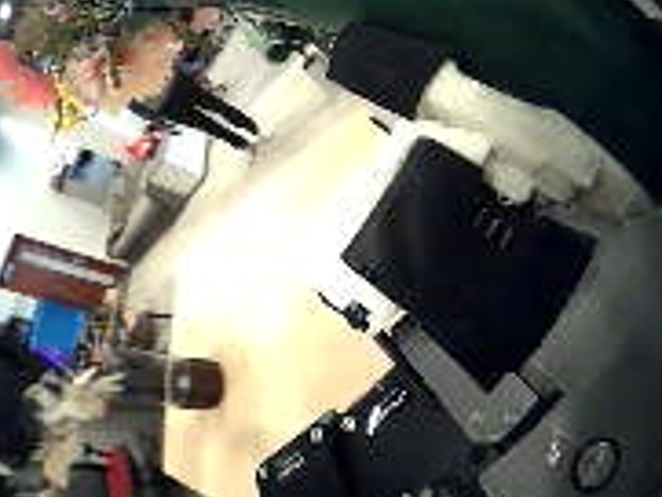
The spot at (82, 206) to the spot at (34, 155), how far? Report lengths in centimetres. Leave out the unit. 135
Say which is more distant from the camera: the spot at (5, 272) or the spot at (82, 206). spot at (82, 206)
depth of the spot at (148, 392)
Report lengths in centimetres. Leave out the unit. 41
For this image, determine the depth of the spot at (382, 374). Report lengths in centimetres. Leave out the unit. 37
